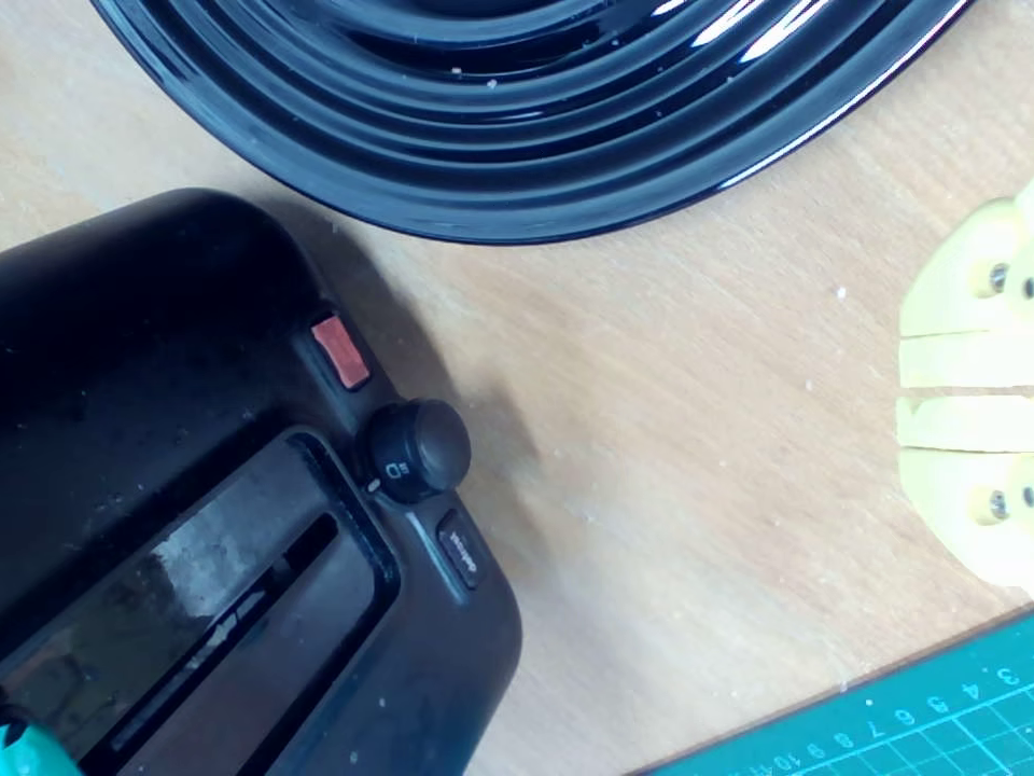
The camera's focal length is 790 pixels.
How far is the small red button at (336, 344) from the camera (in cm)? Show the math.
Physical size ≈ 2.6 cm
Edge pixels: (323, 321), (360, 384)
Apparent size = √((360 - 323)² + (384 - 321)²) = 73 px
Distance = focal length · physical size / apparent size = 790 · 2.6 / 73 = 28.1 cm
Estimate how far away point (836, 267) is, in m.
0.255
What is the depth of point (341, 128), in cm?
29.0
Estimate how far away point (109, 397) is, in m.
0.220
